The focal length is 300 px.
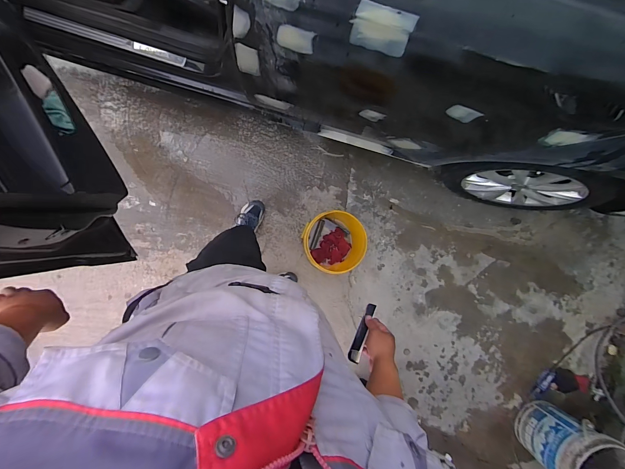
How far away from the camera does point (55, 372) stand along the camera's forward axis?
195mm

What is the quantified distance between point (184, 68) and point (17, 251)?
32.33 inches

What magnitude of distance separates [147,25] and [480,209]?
164.8 centimetres

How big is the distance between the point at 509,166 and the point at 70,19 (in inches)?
66.53

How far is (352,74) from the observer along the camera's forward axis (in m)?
1.301

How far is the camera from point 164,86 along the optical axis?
1.232m

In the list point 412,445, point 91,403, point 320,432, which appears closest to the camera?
point 91,403

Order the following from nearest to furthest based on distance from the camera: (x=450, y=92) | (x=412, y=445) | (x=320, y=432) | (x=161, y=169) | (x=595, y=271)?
(x=320, y=432), (x=412, y=445), (x=450, y=92), (x=161, y=169), (x=595, y=271)

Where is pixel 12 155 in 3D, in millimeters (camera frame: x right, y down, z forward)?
(-675, -178, 668)

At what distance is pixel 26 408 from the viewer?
171 millimetres

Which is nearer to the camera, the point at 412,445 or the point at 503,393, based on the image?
the point at 412,445

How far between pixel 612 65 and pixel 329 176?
3.404ft

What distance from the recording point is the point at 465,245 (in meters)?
1.529

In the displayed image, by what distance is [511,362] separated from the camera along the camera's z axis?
4.983 feet

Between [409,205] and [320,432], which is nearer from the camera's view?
[320,432]

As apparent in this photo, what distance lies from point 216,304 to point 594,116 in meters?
0.921

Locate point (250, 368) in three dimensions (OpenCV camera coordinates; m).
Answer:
(-0.053, 0.115, 0.256)

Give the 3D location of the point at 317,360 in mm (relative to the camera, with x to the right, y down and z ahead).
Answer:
(5, 128, 302)

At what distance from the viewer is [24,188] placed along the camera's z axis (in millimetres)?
669

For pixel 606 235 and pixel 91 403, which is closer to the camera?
pixel 91 403

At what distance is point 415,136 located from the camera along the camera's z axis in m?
1.403

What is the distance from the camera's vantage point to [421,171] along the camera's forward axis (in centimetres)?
153.2

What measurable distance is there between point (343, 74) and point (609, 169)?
3.266ft
